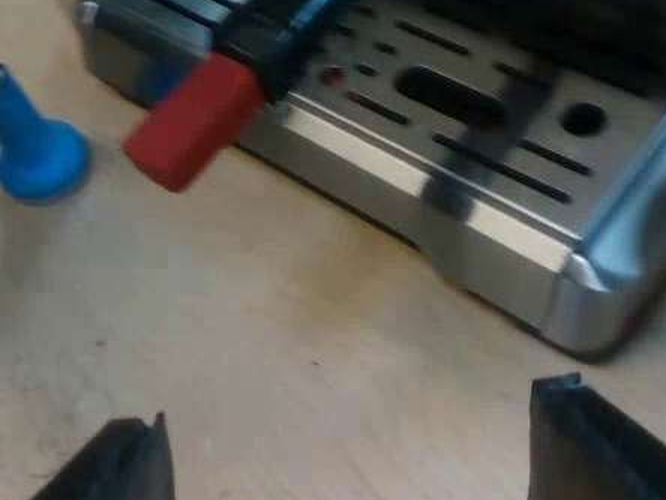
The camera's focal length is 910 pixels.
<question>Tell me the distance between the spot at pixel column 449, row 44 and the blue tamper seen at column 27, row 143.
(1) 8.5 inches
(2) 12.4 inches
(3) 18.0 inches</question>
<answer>(1)</answer>
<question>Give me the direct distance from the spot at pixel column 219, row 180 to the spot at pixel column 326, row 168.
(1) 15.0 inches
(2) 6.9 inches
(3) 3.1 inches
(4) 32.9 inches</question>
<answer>(3)</answer>
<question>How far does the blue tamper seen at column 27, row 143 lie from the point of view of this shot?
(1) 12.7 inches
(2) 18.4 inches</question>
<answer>(2)</answer>
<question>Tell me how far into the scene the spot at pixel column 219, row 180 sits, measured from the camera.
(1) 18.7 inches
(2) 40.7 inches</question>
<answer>(1)</answer>
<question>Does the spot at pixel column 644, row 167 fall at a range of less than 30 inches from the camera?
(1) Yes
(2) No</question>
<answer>(1)</answer>
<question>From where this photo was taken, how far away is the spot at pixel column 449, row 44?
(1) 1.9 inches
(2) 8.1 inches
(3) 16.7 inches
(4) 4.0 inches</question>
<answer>(3)</answer>
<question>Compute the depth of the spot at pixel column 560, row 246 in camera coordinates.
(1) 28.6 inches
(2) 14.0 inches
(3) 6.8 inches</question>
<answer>(2)</answer>
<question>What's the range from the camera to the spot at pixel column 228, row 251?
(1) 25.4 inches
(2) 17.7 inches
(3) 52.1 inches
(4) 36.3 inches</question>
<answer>(2)</answer>
